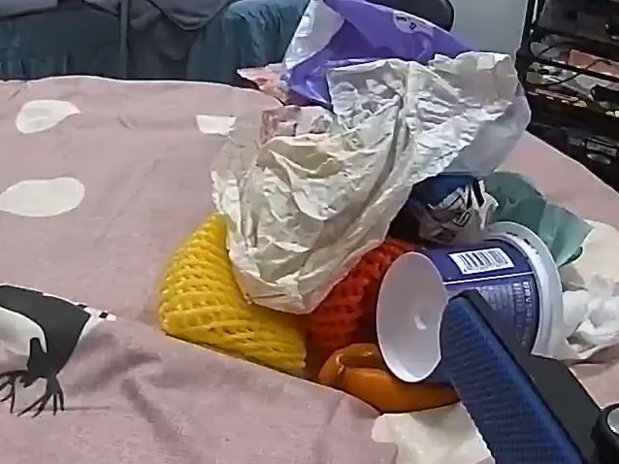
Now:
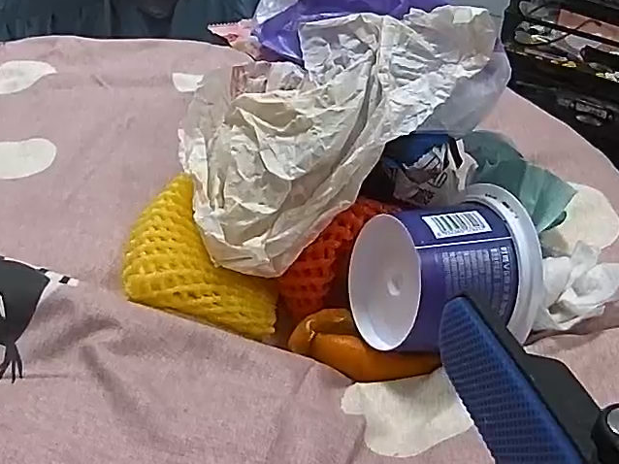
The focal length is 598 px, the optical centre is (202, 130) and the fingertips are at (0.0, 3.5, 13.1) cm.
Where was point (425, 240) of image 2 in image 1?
[452, 276]
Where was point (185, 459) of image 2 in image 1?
out of view
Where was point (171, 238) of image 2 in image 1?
[206, 276]
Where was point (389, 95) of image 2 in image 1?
[416, 138]
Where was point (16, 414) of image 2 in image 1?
[61, 444]
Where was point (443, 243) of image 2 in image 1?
[469, 279]
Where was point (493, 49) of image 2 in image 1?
[514, 94]
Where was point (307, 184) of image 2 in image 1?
[337, 224]
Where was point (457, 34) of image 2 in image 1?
[480, 79]
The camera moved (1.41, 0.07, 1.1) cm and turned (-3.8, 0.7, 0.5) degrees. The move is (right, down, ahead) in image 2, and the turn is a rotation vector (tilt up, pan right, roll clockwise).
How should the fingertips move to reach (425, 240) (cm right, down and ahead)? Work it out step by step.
Match in image 1: (452, 276)
Lens distortion: too large to triangulate
Depth by eye ~ 23.8 cm
Right of the camera ~ 9.4 cm
Down from the camera ~ 4.6 cm
Offset = (right, down, depth) - fingertips = (9.4, 4.6, 23.8) - (0.0, 3.5, 13.1) = (9.4, 1.1, 10.7) cm
Would closing now pinch that exact spot? no
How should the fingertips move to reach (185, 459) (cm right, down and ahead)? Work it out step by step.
Match in image 1: out of view, so can't triangulate
Depth by eye ~ 18.6 cm
Right of the camera ~ -0.6 cm
Down from the camera ~ 11.5 cm
Offset = (right, down, depth) - fingertips = (-0.6, 11.5, 18.6) - (0.0, 3.5, 13.1) = (-0.6, 8.0, 5.5) cm
Would closing now pinch that exact spot? no
